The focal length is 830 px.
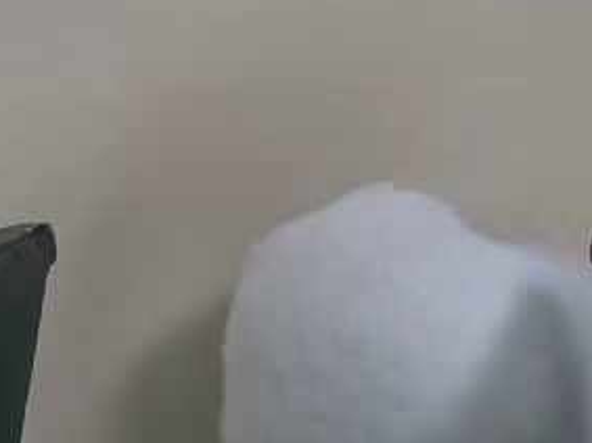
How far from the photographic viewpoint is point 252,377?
0.401ft

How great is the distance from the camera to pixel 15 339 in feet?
0.290

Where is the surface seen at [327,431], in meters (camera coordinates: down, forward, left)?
(0.029, 0.115, -0.004)

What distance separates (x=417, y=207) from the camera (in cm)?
13.1

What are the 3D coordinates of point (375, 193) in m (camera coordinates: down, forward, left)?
(-0.005, 0.136, -0.013)

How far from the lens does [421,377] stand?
0.111 m

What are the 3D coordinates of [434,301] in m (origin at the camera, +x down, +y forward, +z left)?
(0.011, 0.115, -0.019)

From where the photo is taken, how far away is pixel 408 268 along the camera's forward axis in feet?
0.390

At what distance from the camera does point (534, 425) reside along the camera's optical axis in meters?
0.110

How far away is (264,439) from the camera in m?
0.119

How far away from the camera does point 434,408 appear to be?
111 millimetres

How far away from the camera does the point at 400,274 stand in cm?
11.8
